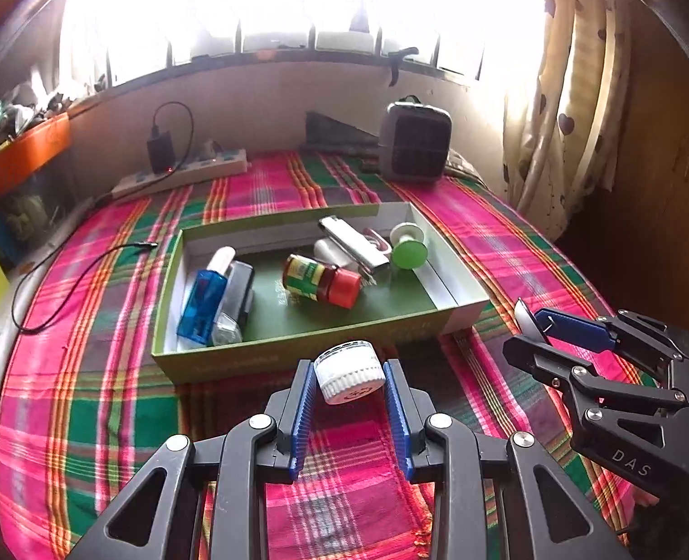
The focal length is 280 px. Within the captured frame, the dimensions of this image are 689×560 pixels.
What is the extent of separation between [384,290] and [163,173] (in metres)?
0.421

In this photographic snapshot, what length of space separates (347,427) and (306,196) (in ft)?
0.968

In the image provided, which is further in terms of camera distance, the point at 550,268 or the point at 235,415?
the point at 550,268

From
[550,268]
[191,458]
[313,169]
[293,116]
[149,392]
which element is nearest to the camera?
[191,458]

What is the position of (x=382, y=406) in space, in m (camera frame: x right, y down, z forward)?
(0.024, 0.081, 0.166)

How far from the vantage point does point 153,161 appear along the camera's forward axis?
36.7 cm

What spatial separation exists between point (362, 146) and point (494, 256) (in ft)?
1.133

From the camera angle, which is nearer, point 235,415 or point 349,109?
point 235,415

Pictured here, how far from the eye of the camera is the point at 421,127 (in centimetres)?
37.2

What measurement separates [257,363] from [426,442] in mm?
123

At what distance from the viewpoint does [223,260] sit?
0.711 feet

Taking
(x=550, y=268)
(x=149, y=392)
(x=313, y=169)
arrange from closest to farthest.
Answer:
(x=149, y=392) < (x=550, y=268) < (x=313, y=169)

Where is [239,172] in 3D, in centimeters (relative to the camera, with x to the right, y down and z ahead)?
(-17.6, -18.4, 42.4)

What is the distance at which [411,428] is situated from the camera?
72mm

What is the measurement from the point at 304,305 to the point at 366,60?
0.522 meters

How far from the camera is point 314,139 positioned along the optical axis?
0.521 metres

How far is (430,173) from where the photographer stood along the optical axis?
1.396 feet

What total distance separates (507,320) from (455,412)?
11.3 centimetres

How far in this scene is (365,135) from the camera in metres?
0.493

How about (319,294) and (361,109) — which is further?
(361,109)

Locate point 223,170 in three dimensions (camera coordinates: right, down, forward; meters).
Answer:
(-0.202, -0.185, 0.412)

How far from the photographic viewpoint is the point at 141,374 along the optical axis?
6.26 inches

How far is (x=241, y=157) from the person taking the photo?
0.425m
